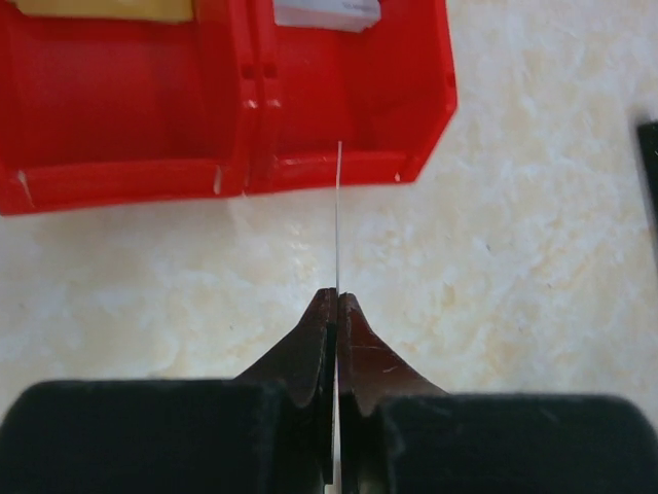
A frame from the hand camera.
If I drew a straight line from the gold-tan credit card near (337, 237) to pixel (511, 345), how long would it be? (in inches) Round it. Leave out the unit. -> 8
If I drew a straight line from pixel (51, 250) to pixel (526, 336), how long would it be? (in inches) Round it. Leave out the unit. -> 15
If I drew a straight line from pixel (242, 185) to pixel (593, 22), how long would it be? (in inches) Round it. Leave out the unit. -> 16
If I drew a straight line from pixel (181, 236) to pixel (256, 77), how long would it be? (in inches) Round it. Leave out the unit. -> 4
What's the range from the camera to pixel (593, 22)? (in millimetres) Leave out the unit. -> 425
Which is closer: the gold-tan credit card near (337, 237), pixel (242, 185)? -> pixel (242, 185)
